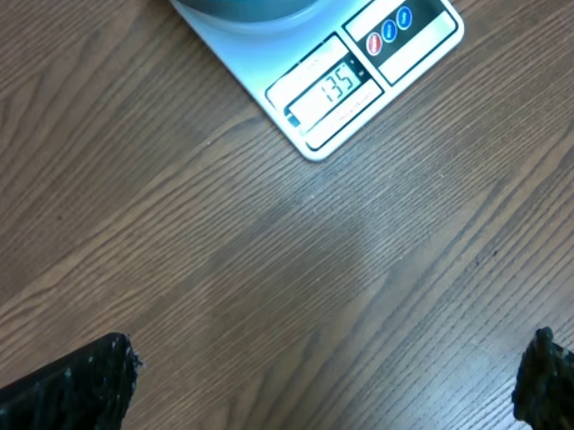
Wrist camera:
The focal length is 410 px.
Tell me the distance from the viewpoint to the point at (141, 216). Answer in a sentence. It's roughly 31.7 cm from the lens.
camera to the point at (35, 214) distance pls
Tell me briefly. Roughly 32.5 cm from the viewpoint.
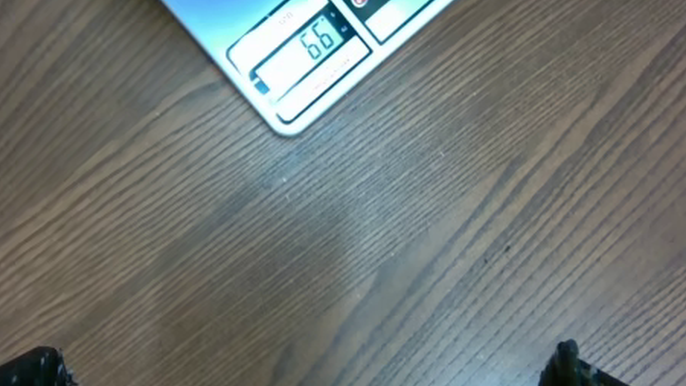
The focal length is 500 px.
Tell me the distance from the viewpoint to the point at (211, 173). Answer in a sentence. It's roughly 29.9 cm from the lens.
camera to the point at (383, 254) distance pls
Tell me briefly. Roughly 30.6 cm from the viewpoint.
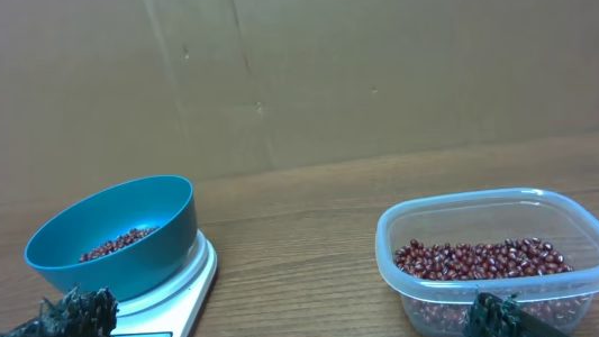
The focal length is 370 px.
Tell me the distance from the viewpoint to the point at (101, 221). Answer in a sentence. It's roughly 43.0 cm from the lens.
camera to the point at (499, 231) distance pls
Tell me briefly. Roughly 33.1 cm from the viewpoint.
